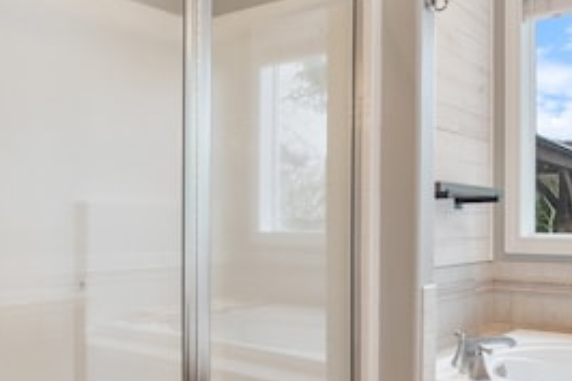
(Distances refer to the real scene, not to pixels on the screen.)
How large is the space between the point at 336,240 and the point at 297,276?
0.61 feet

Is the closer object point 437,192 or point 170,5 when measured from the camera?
point 170,5

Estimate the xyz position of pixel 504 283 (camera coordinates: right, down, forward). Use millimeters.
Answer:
(1115, 472, 3082)

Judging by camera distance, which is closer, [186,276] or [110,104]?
[186,276]

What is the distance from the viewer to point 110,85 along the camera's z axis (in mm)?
2186

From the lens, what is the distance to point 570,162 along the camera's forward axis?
2.98 meters

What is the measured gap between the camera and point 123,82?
2150mm

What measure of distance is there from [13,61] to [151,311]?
33.6 inches

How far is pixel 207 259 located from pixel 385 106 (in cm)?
81

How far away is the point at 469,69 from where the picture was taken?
2.98m

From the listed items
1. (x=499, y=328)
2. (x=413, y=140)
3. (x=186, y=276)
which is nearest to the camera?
(x=186, y=276)

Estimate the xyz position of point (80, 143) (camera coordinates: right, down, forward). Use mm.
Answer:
(-621, -141, 2169)

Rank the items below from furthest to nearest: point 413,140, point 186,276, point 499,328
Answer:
1. point 499,328
2. point 413,140
3. point 186,276

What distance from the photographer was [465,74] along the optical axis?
116 inches

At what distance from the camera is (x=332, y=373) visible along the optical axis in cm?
212

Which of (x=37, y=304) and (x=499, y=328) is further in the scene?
(x=499, y=328)

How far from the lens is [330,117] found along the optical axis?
215cm

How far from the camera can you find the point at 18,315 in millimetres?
2005

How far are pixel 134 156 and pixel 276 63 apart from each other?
0.51 m

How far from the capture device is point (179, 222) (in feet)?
5.88

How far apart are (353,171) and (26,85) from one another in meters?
1.03

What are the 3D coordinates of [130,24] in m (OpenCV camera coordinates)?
(-0.46, -0.51, 2.15)

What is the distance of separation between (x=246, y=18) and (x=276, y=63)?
16 centimetres
